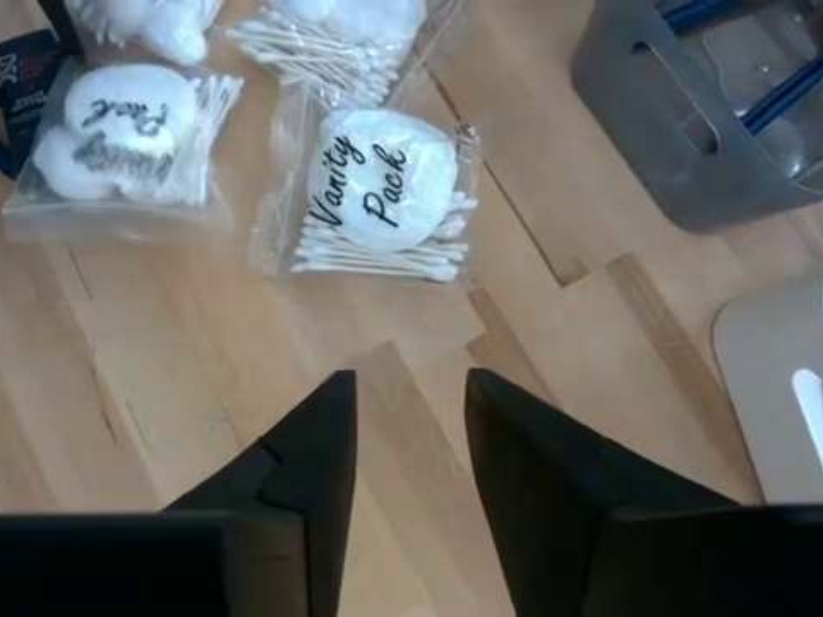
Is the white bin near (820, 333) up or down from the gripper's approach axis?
Shift down.

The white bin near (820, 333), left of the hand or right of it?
The answer is right.

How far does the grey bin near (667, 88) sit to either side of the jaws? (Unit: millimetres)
About 114 mm right.

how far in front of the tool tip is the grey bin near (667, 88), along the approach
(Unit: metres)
Estimated 0.153 m.

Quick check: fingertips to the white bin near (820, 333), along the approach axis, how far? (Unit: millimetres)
About 90 mm along the axis.

